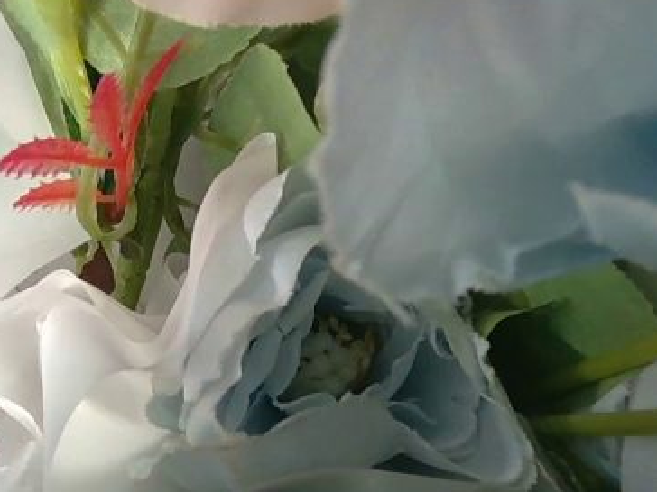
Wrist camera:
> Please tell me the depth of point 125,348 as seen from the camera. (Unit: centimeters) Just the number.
8.5
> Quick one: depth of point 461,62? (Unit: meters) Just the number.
0.054
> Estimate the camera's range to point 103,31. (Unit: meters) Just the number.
0.084
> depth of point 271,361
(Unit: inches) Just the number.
3.0
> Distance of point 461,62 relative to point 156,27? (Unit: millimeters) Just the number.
43
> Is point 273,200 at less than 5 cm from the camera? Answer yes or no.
No
